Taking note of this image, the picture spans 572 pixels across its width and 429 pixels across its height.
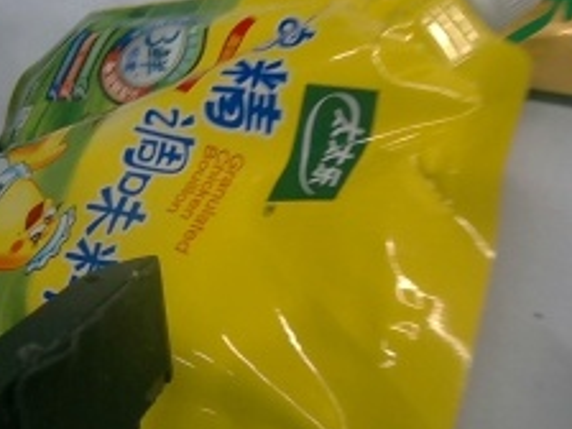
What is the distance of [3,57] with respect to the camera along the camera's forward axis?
268 mm

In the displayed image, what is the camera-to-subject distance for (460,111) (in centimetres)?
12.2

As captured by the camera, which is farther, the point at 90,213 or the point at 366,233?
the point at 90,213

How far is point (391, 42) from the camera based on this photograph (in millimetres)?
133

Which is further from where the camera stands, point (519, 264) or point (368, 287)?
point (519, 264)

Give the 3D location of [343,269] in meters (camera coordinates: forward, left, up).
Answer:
(0.117, -0.012, -0.012)

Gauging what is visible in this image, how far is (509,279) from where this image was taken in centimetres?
13.4

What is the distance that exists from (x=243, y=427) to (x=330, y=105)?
74 millimetres

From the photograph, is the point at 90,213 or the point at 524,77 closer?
the point at 524,77

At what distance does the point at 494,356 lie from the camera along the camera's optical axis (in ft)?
0.41

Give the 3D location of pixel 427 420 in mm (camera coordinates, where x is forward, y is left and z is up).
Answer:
(110, -29, -43)

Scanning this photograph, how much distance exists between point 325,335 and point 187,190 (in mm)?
50

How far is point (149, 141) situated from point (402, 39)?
0.07 metres

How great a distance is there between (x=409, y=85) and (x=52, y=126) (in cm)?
12.6

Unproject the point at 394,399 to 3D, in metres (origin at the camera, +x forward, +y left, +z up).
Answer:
(0.110, -0.022, -0.038)

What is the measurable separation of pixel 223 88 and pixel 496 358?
9.7 centimetres

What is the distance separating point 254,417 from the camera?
115 millimetres

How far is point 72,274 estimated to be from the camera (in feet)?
0.47

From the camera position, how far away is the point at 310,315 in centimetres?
11.6

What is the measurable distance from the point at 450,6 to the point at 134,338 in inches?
4.10

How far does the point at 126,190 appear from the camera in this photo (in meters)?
0.15
